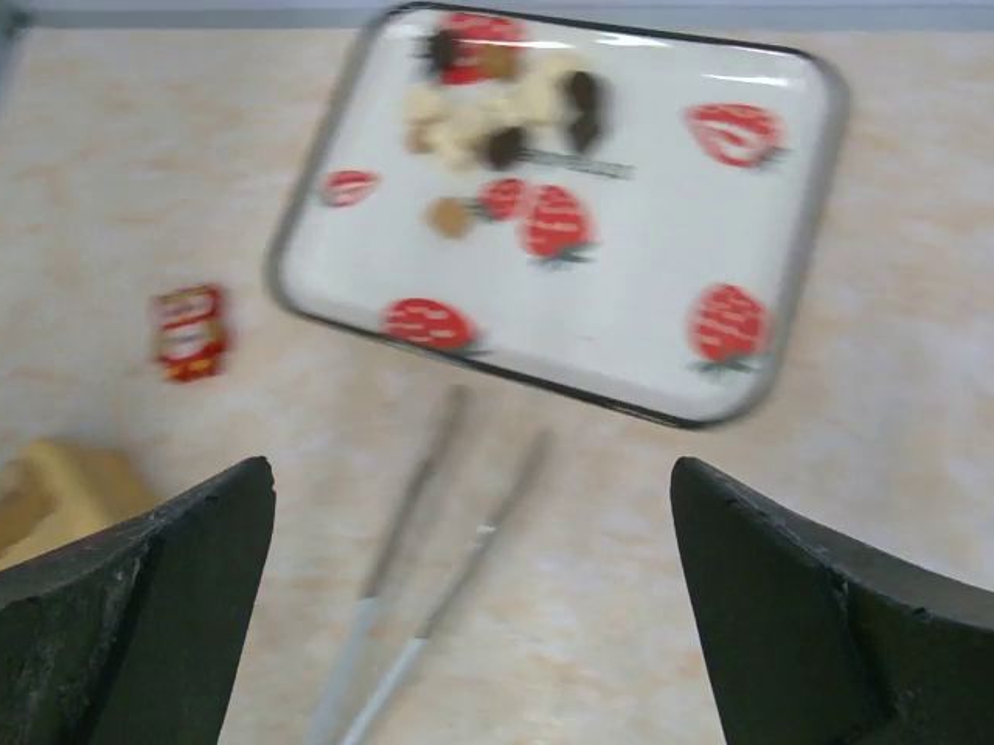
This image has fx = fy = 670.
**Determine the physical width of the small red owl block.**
5.3 centimeters

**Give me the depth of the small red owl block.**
49.9 centimeters

